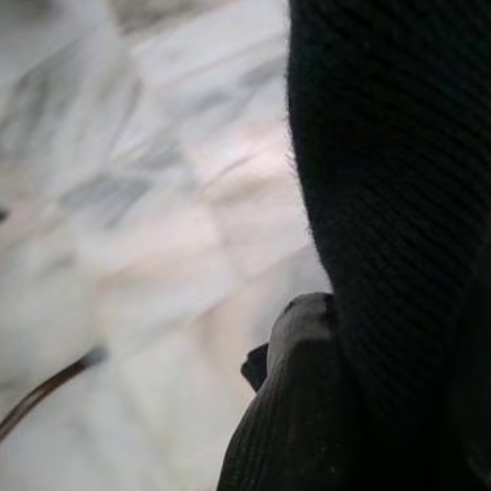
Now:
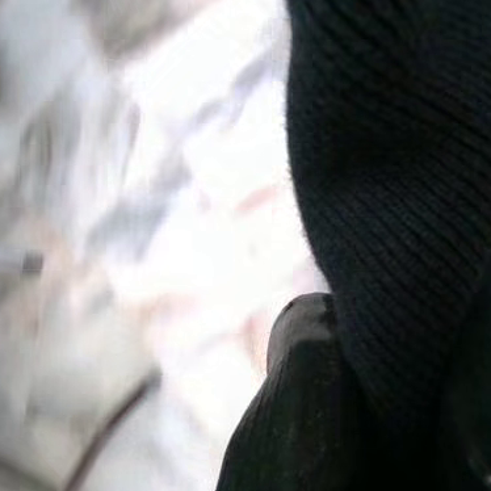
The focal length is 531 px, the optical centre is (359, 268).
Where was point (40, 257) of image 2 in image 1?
[5, 211]
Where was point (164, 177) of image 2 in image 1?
[154, 156]
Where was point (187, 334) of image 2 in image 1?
[143, 314]
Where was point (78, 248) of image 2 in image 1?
[48, 208]
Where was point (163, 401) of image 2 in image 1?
[104, 377]
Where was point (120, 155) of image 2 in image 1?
[113, 125]
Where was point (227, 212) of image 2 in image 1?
[211, 200]
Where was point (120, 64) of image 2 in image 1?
[133, 38]
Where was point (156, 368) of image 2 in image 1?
[104, 343]
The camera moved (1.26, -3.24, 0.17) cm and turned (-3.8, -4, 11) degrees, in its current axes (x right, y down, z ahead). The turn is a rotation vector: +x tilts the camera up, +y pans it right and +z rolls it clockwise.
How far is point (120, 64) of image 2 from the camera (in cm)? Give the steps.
Match in image 1: (133, 38)
Lens distortion: small
Without the rotation = (133, 38) rotated by (3.8, 4, -11) degrees = (127, 47)
Parallax in y = 47 - 64 = -17 px
Pixels from centre = 47 - 268 = -221 px
Depth = (focal length * move down - pixels from centre * move ahead) / parallax = (531 * (-3.24) - (-221) * 0.17) / (-17) = (-1720.44 - (-37.57)) / (-17) = -1682.87 / (-17) = 99.0 cm
